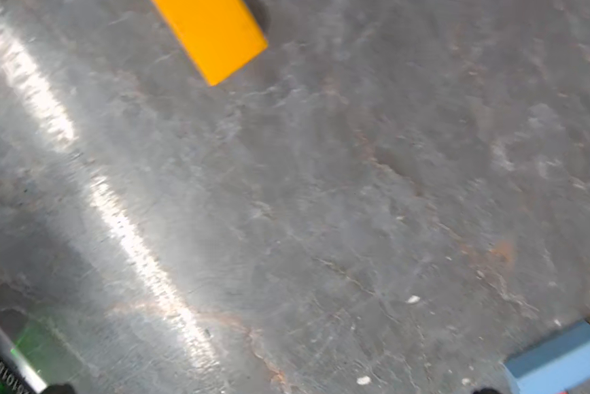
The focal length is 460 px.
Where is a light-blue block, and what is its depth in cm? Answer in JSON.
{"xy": [569, 359], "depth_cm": 28.7}
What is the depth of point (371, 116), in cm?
22.6
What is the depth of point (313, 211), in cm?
23.8
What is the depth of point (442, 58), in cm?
22.2
